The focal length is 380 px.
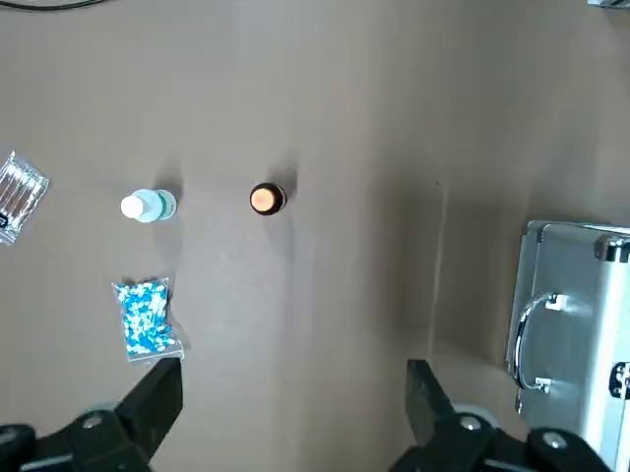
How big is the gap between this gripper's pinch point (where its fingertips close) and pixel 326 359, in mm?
481

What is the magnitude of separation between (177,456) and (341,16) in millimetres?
748

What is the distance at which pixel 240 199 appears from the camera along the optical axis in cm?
58.6

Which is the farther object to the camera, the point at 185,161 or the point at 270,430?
the point at 270,430

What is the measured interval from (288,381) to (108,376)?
0.296 metres

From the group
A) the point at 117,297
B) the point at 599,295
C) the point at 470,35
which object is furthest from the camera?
the point at 117,297

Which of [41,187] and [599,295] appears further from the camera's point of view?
[41,187]

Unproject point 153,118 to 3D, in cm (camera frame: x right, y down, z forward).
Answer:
(-24.6, -18.6, 57.2)

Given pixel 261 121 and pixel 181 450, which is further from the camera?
pixel 181 450

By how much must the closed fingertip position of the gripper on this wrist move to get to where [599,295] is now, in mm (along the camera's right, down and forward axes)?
(264, -2, 185)

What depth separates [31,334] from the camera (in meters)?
0.615

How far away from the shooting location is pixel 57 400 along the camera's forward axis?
62.8 cm

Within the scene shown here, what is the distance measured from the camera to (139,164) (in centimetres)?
58.1

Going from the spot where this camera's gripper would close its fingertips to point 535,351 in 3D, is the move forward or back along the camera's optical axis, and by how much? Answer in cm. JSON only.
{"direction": "forward", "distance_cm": 28.5}

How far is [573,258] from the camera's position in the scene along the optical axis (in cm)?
39.4

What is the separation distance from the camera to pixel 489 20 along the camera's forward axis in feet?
1.805

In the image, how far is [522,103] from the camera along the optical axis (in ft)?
1.848

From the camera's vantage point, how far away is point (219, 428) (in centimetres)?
63.2

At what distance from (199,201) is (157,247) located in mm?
100

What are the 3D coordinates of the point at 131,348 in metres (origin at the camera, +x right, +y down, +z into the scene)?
(-0.298, 0.173, 0.611)

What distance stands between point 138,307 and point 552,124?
2.274 ft

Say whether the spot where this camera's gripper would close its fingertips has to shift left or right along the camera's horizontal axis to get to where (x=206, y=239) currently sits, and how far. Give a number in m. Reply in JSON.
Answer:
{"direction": "left", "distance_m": 0.164}

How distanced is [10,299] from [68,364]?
0.454ft

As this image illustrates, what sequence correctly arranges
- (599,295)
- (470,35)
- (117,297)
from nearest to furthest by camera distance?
(599,295) < (470,35) < (117,297)

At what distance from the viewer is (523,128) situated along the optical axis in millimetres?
568

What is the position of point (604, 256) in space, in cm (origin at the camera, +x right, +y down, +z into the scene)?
(25.4, 1.3, 33.3)

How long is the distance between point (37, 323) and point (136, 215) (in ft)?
0.967
